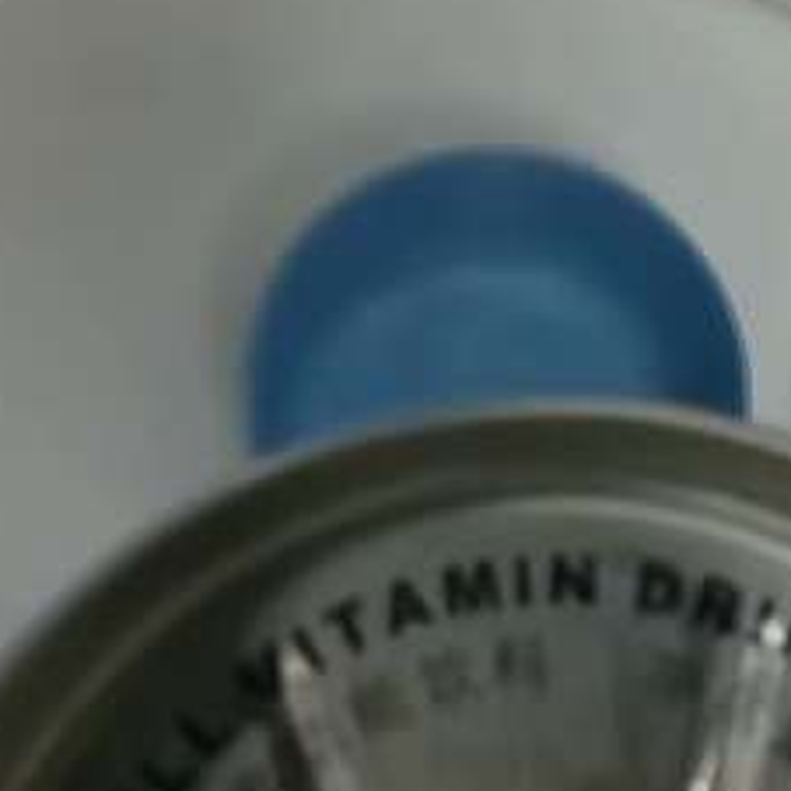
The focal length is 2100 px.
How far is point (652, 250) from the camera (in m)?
0.523
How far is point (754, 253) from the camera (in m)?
0.559
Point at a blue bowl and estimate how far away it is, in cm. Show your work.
Location: (477, 274)
Edge pixels: (261, 308), (711, 273)
Size in pixels = √((711 − 261)² + (308 − 273)²) = 451 px
Actual size ≈ 10.9 cm
Distance from the camera = focal length × actual size ÷ size in pixels = 2100 × 10.9 ÷ 451 = 50.8 cm
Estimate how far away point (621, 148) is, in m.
0.567
